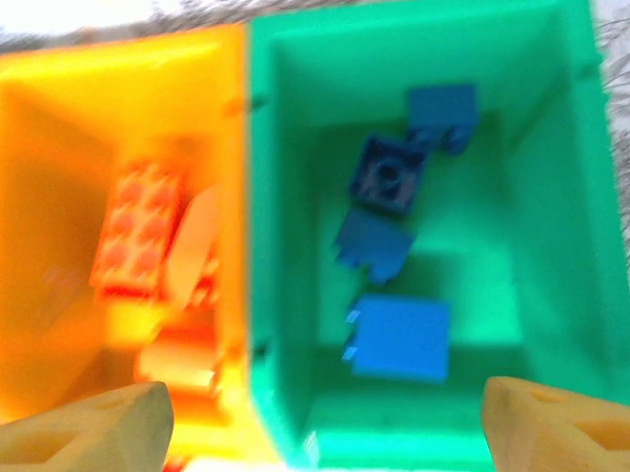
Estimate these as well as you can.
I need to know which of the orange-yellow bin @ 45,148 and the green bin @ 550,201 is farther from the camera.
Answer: The orange-yellow bin, I'd say.
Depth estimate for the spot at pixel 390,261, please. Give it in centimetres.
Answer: It's 17.8 centimetres away.
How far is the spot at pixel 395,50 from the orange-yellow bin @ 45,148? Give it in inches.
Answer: Somewhere around 6.6 inches.
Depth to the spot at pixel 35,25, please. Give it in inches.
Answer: Around 11.0 inches.
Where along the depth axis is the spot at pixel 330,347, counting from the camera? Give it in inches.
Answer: It's roughly 8.1 inches from the lens.
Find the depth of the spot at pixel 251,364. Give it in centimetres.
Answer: 13.7 centimetres or so.
